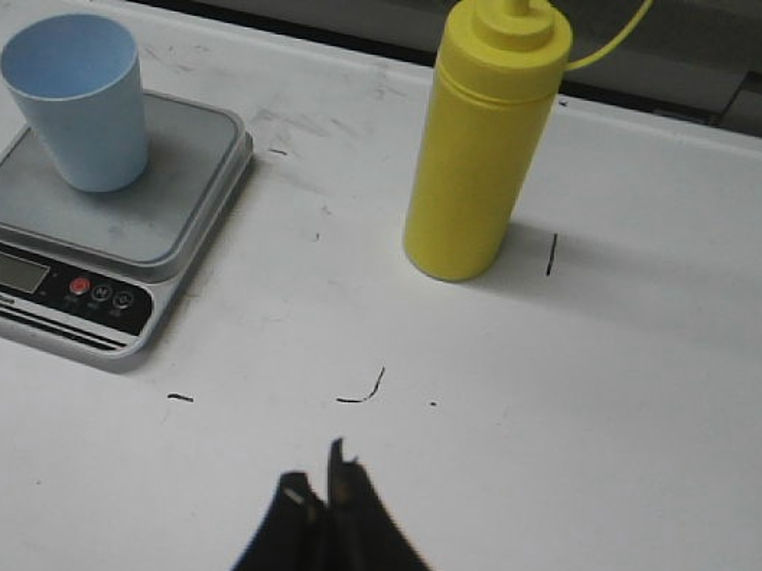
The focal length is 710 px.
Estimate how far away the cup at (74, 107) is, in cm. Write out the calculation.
Actual span ~ 6.9 cm
Edge pixels: (33, 130), (139, 71)
Apparent span = sqrt((139 - 33)**2 + (130 - 71)**2) = 121 px
Distance from the camera = focal length * actual span / apparent span = 710 * 6.9 / 121 = 40.5 cm
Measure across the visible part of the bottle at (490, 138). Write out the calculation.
Actual span ~ 5.8 cm
Edge pixels: (427, 123), (533, 149)
Apparent span = sqrt((533 - 427)**2 + (149 - 123)**2) = 109 px
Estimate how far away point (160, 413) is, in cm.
41.1
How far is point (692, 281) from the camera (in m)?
0.47
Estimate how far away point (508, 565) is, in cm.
36.7
